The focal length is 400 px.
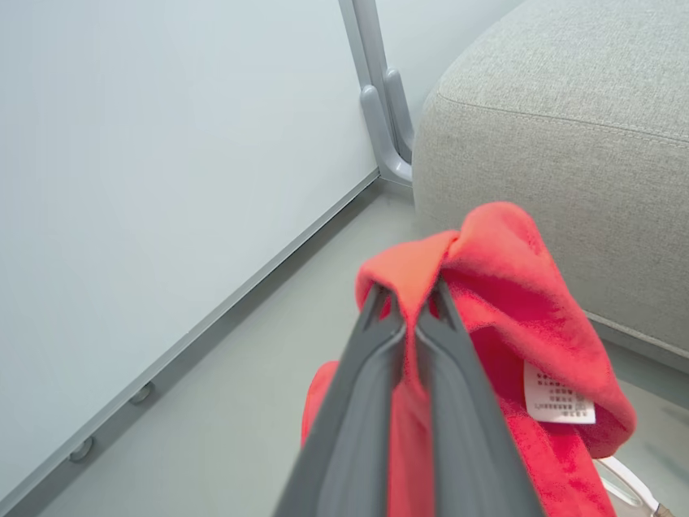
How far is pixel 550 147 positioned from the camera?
0.343 meters

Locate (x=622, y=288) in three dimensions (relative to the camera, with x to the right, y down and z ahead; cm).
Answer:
(27.2, 3.0, 35.4)

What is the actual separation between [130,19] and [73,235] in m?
0.239

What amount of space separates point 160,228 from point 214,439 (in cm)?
30.2

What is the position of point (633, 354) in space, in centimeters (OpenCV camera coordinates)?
(38.7, 13.1, 48.3)

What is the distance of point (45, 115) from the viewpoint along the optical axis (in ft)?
1.343

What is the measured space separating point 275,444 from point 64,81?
484 millimetres

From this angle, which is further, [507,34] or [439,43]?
[439,43]

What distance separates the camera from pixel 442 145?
430mm

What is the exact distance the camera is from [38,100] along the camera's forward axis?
1.316ft

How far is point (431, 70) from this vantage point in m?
0.797

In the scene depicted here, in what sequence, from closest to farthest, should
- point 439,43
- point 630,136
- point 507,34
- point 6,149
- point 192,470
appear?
point 630,136
point 6,149
point 507,34
point 192,470
point 439,43

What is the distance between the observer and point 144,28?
437mm

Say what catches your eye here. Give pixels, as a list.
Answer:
- small white care label (558, 392)

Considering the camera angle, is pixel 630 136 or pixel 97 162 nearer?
pixel 630 136

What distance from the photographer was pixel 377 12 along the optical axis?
650 mm

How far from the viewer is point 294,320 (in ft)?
2.268

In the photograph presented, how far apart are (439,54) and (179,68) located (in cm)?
54.7
